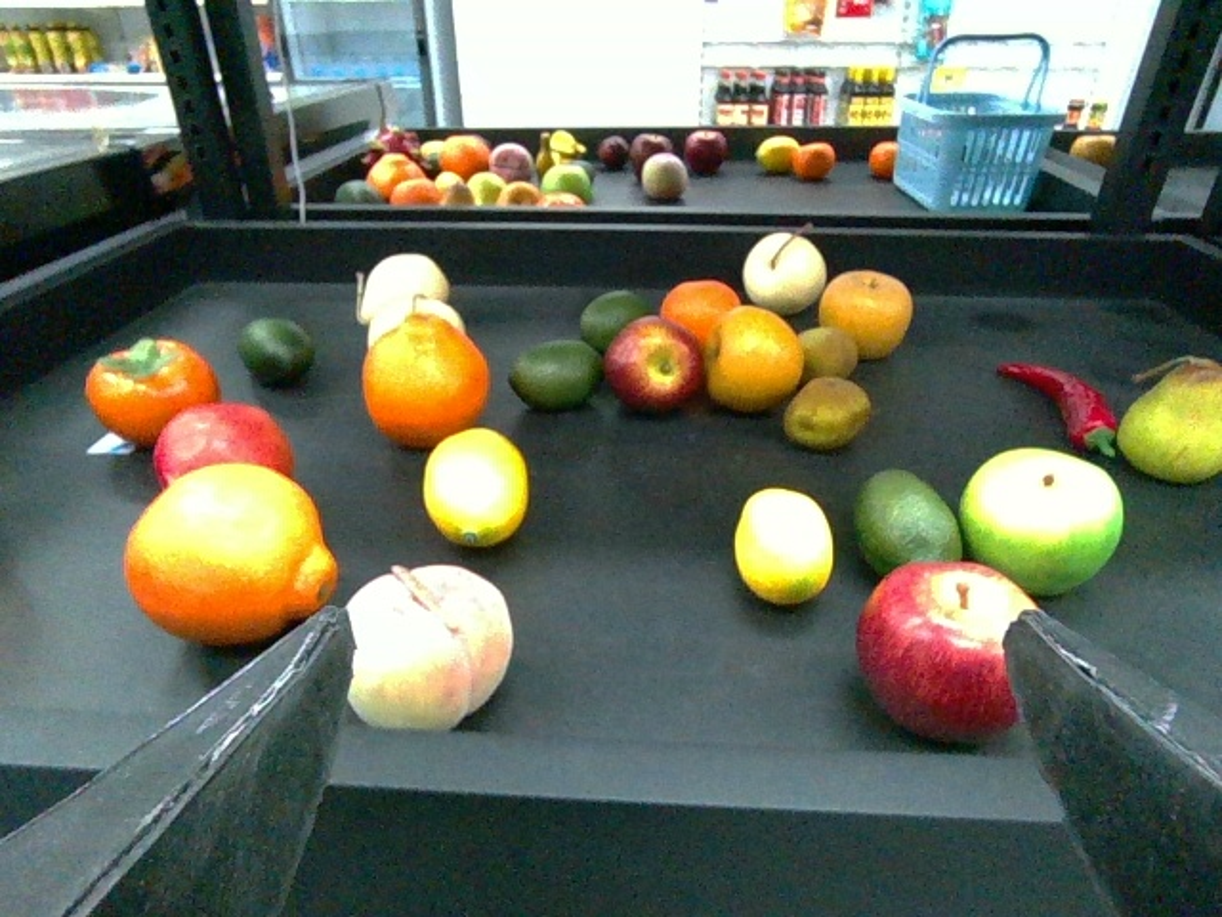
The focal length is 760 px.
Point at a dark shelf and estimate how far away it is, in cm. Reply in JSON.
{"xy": [611, 501], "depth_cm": 54.7}
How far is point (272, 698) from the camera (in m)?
0.079
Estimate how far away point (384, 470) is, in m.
0.582
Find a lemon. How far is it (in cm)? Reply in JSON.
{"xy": [783, 545], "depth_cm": 42.4}
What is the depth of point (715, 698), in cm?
38.4
